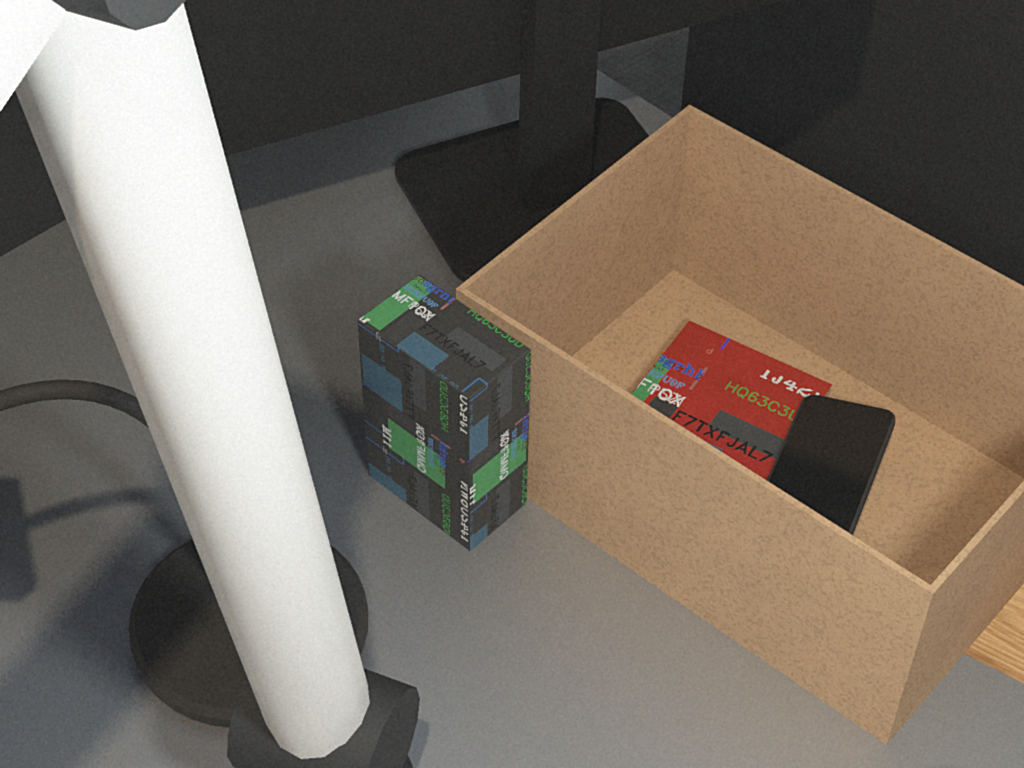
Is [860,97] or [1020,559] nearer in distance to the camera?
[1020,559]

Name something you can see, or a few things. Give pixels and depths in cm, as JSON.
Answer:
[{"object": "monitor", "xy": [430, 55], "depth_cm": 142.8}, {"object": "phone", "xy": [833, 456], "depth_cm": 135.9}]

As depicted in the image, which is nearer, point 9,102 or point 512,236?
point 9,102

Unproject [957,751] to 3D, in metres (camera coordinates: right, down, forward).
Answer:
(0.292, 0.241, 1.236)

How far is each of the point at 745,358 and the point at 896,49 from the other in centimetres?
61.9

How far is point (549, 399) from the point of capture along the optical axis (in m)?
1.275

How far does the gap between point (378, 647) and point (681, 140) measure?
0.445 meters

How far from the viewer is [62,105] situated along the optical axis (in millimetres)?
616

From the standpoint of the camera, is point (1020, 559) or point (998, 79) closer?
point (1020, 559)

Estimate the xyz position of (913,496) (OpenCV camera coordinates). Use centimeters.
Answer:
(29.3, 8.2, 137.4)

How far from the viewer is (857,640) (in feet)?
3.910

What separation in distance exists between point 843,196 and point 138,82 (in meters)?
0.816

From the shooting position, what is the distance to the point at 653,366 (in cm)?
143.6

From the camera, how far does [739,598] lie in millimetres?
1257

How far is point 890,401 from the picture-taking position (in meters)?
1.436

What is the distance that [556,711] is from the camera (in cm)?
125.2

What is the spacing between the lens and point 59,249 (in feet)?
5.049

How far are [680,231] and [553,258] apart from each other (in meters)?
0.177
